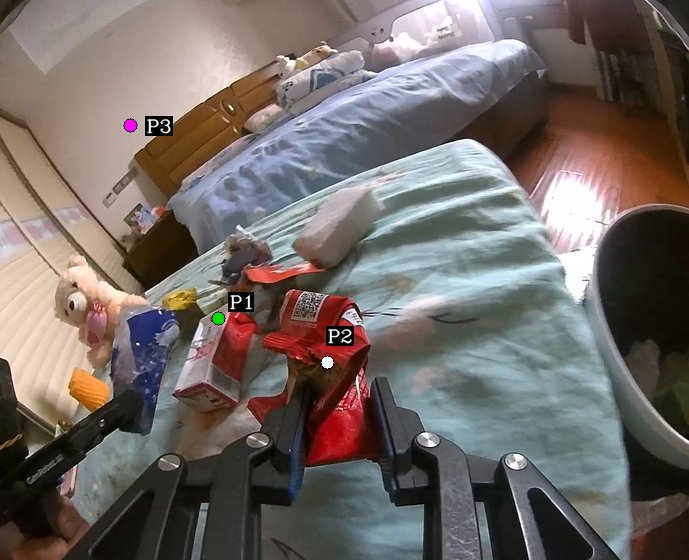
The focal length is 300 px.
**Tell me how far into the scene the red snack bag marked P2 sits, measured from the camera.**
It's 9.8 centimeters away.

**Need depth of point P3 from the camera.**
It's 173.8 centimeters away.

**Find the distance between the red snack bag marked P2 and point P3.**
About 275.4 centimeters.

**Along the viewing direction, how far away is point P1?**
23.4 centimeters or so.

